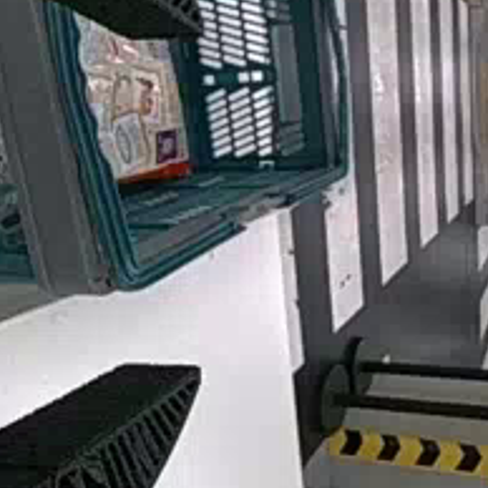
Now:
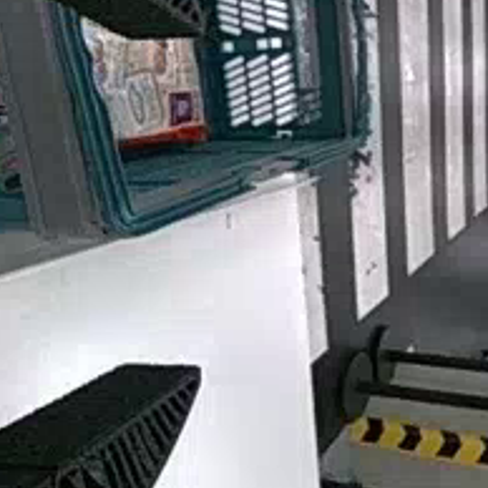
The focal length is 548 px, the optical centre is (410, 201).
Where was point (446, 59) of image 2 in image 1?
[415, 67]
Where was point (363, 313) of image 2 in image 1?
[338, 325]
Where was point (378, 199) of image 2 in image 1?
[351, 211]
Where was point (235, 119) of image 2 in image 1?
[218, 150]
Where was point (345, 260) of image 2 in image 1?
[320, 273]
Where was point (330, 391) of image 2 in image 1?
[308, 405]
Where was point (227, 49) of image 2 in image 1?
[209, 81]
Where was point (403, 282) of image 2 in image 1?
[378, 293]
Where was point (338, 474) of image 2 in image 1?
out of view
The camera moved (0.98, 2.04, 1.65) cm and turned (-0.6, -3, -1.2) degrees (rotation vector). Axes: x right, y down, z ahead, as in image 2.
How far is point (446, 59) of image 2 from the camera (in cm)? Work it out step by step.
Match in image 1: (415, 67)
Lens distortion: small
Corrected for the turn = (415, 67) rotated by (0.6, 3, 1.2) degrees = (447, 61)
Disparity in y = 61 - 59 = 2 px, too small to triangulate
Estimated depth ≈ 405.1 cm
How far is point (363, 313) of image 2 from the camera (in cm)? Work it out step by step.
Match in image 1: (338, 325)
Lens distortion: small
Corrected for the turn = (338, 325) rotated by (0.6, 3, 1.2) degrees = (365, 317)
Disparity in y = 317 - 313 = 4 px, too small to triangulate
Estimated depth ≈ 276.6 cm
